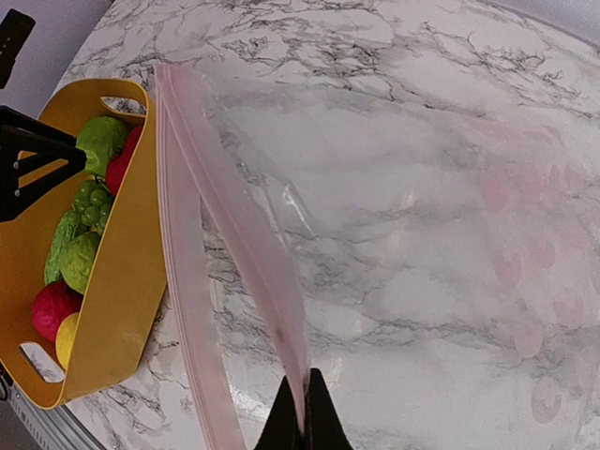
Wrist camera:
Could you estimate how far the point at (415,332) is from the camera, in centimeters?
24.2

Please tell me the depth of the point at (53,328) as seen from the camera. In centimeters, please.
27.2

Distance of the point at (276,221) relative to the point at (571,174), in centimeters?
29.4

